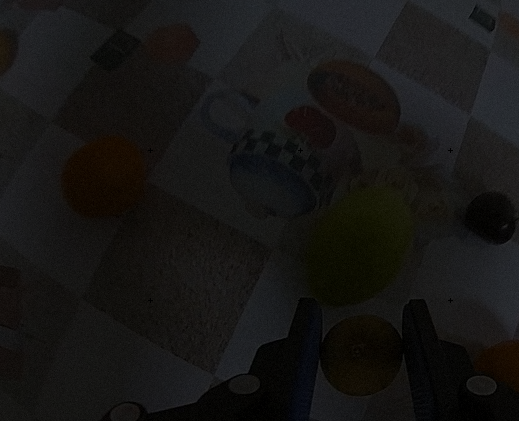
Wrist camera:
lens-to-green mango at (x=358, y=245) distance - 14 centimeters.
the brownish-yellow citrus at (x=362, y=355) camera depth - 11 centimeters.
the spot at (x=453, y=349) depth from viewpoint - 9 centimeters.
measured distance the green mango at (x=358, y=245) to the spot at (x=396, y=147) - 8 centimeters.
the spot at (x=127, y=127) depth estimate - 19 centimeters.
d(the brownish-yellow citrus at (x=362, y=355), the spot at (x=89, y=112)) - 17 centimeters.
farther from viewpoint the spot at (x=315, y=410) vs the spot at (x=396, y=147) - The spot at (x=396, y=147).
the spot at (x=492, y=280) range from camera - 18 centimeters.
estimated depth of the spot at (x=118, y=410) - 8 centimeters.
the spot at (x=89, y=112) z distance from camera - 19 centimeters.
